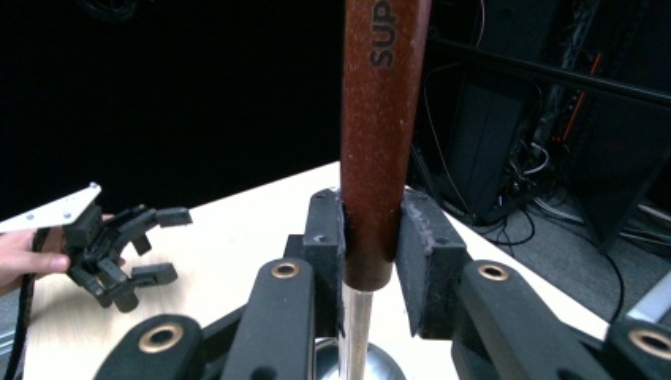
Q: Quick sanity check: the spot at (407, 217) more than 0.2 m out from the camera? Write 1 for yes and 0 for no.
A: 0
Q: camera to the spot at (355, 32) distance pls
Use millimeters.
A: around 71 mm
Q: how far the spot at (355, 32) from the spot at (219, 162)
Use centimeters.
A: around 102.2 cm
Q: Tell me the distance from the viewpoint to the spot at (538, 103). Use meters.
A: around 1.335 m
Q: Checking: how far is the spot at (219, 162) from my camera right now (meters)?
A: around 1.029 m
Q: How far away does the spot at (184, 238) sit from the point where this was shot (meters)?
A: around 0.548 m
